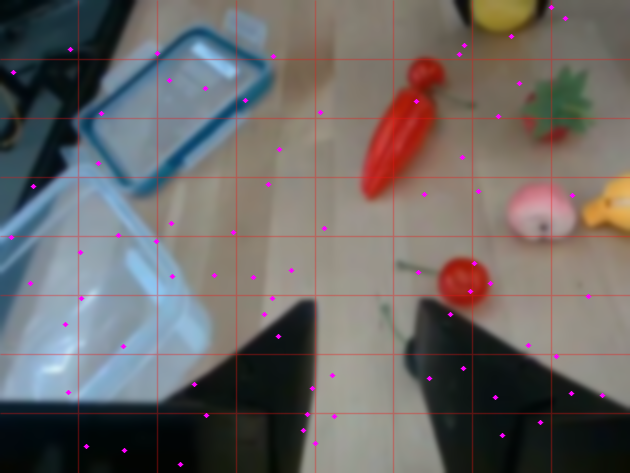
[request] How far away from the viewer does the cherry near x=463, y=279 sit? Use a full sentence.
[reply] The camera sees the cherry near x=463, y=279 at a depth of 21.5 cm.
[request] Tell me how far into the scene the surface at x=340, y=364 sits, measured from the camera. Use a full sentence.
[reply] From the lens, the surface at x=340, y=364 is about 23.5 cm away.
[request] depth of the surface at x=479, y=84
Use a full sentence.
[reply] The distance from the camera to the surface at x=479, y=84 is 30.2 cm.
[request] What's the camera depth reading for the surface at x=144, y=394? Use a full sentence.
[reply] The estimated depth of the surface at x=144, y=394 from the camera is 25.3 cm.
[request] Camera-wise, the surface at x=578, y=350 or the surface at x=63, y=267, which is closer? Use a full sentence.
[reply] Looking at the surface at x=578, y=350 and the surface at x=63, y=267, the camera sits closer to the surface at x=578, y=350.
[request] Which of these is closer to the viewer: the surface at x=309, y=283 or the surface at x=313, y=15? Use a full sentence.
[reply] Comparing how far the surface at x=309, y=283 and the surface at x=313, y=15 are from the camera, the nearer is the surface at x=309, y=283.
